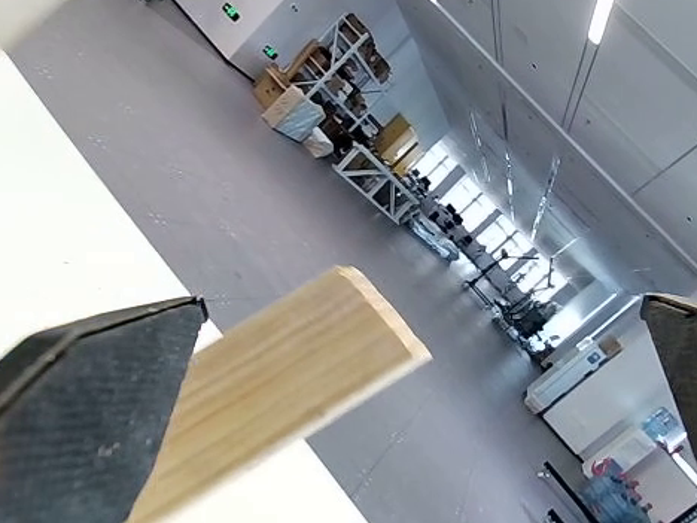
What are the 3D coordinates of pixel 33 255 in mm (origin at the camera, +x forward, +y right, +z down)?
(405, -249, -3)

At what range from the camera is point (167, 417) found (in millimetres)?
93

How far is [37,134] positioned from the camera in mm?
542

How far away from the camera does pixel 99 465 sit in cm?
7.2

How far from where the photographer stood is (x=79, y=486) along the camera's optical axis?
0.067 meters

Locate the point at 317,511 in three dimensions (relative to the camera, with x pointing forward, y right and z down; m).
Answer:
(0.404, -0.027, 0.225)

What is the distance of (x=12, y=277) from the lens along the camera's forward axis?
374 mm

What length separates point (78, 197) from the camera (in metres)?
0.508

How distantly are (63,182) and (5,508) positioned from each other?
531 millimetres

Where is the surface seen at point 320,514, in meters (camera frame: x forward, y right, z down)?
(0.404, -0.024, 0.228)

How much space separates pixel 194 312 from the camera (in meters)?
0.100

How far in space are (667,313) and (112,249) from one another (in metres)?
0.496

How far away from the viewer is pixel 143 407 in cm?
8.4

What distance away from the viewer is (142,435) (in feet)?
0.274
